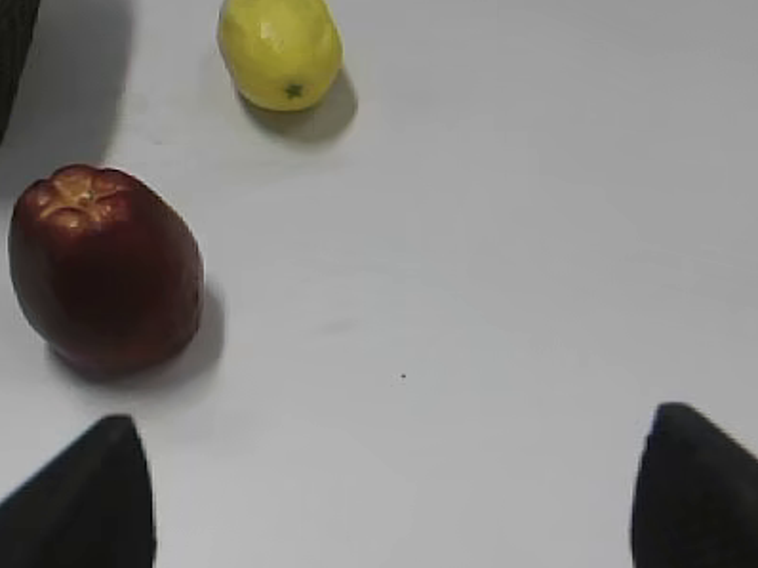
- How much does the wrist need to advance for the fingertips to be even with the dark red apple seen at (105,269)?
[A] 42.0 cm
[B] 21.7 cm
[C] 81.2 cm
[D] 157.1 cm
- B
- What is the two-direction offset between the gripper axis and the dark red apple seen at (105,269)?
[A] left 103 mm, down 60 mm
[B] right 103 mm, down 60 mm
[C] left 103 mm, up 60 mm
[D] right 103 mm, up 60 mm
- A
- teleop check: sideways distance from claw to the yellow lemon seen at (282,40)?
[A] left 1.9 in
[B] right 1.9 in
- A
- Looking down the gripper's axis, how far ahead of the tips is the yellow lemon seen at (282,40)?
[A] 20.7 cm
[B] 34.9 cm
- B
